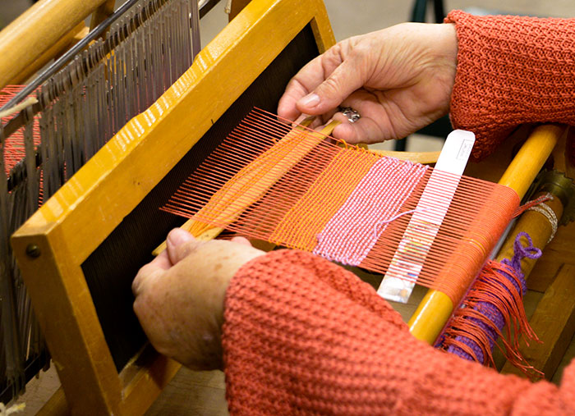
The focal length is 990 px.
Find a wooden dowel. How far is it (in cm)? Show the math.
Location: (511, 179)
Opposite edges: (417, 338), (552, 125)
Size in the image = √((552 − 417)² + (338 − 125)²) = 252 px
True size ≈ 18.0 cm
Depth = focal length × true size / size in the image = 990 × 18.0 / 252 = 70.7 cm
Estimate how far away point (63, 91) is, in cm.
63.0
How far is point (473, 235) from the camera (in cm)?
65.5
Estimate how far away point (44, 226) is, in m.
0.568
